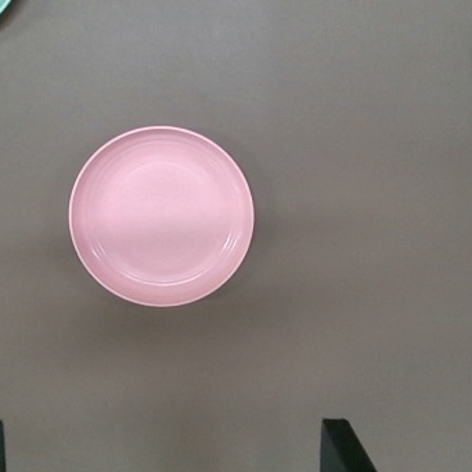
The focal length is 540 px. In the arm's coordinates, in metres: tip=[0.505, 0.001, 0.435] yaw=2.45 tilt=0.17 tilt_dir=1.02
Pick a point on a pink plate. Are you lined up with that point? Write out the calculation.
Pink plate: at (162, 216)
Going straight down, the gripper lands at: (178, 183)
Gap right in the picture ≈ -0.019 m
Gap up in the picture ≈ -0.037 m
Picture right, in the arm's axes = (cos(yaw), sin(yaw)) = (cos(2.45), sin(2.45)) = (-0.770, 0.638)
Picture up, in the arm's axes = (-sin(yaw), cos(yaw)) = (-0.638, -0.770)
Move = gap right × picture right + gap up × picture up = -0.019 × (-0.770, 0.638) + (-0.037) × (-0.638, -0.770) = (0.038, 0.016) m
Target = tip + move = (0.505, 0.001) + (0.038, 0.016) = (0.543, 0.017) m
Length of the move = √(0.038² + 0.016²) = 0.041 m
Lined up (within 0.02 m)? 0.041 ≥ 0.02, so no
